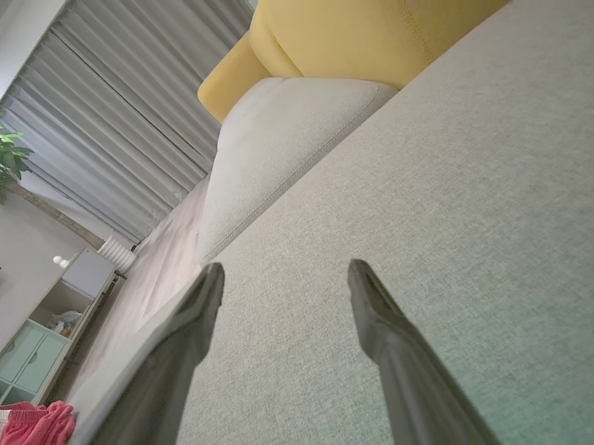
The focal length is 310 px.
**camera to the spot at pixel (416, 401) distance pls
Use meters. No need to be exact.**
0.06

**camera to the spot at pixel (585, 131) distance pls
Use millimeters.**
179

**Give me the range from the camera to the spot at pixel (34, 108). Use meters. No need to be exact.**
3.16

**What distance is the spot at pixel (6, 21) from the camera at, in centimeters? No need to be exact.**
277

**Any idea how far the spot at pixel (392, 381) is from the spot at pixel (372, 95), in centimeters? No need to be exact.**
61

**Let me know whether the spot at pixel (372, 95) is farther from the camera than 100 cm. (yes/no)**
no

